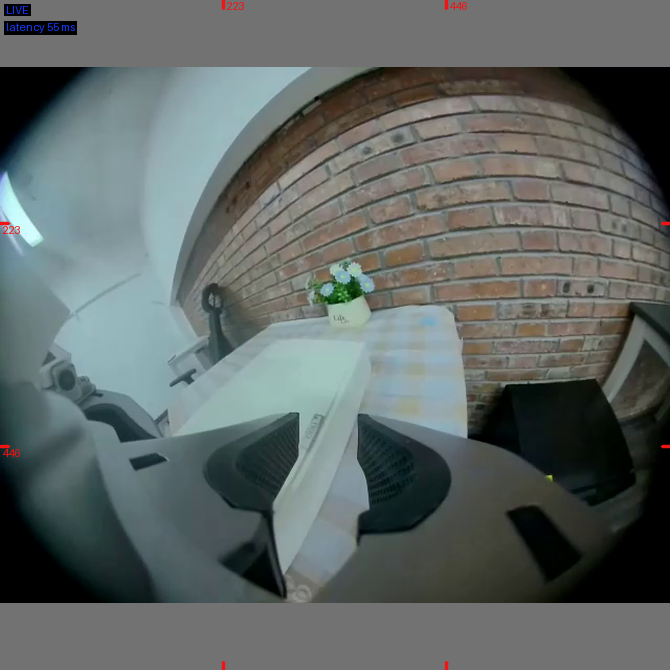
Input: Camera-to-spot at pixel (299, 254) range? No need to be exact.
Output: Approximately 0.52 m.
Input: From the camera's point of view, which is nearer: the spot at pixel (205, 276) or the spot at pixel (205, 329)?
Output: The spot at pixel (205, 276).
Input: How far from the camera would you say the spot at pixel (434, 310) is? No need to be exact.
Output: Approximately 0.37 m.
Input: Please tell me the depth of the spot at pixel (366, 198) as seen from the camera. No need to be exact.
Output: Approximately 0.33 m.
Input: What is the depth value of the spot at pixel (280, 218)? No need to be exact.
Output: Approximately 0.47 m.
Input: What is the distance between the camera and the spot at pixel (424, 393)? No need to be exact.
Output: Approximately 0.20 m.
